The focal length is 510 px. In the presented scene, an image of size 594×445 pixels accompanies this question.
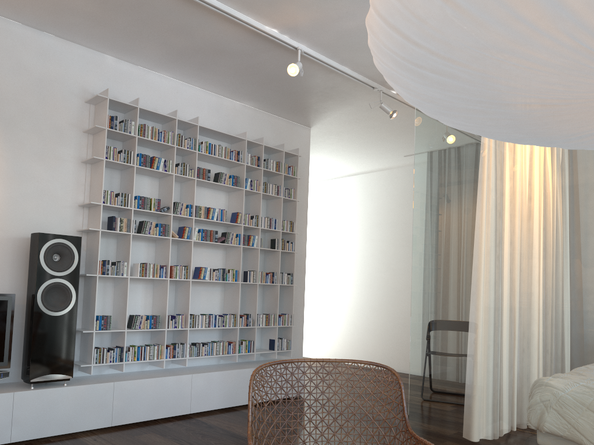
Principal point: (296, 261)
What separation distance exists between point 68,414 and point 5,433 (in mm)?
373

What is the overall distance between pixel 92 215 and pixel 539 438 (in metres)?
3.20

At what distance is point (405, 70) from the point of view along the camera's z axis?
1.19 m

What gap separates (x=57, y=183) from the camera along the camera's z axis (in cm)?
370

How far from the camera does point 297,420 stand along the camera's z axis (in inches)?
85.5

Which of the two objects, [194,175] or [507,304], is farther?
[194,175]

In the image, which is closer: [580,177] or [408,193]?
[580,177]

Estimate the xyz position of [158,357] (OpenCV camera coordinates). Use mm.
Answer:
(-1081, 752, 4008)

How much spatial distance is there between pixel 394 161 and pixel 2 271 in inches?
193

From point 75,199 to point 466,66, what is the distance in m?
3.37

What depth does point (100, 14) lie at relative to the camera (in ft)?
11.1

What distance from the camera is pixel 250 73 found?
13.9 feet

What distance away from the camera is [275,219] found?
4909mm

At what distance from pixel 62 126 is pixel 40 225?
2.46 feet

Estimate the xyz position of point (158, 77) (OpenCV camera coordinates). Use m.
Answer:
(-1.16, -1.54, 4.28)

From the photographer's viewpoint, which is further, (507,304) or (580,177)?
(507,304)

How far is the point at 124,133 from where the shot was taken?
12.5 ft

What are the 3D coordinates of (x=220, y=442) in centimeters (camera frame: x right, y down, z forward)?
(-50, 119, 336)

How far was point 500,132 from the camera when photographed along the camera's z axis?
143 cm

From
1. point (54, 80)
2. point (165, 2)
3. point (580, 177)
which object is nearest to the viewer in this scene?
point (580, 177)

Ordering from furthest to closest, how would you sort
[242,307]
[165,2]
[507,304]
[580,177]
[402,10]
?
[242,307], [165,2], [507,304], [580,177], [402,10]

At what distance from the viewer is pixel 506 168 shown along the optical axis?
2568 millimetres

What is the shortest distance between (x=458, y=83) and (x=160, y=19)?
9.43 ft
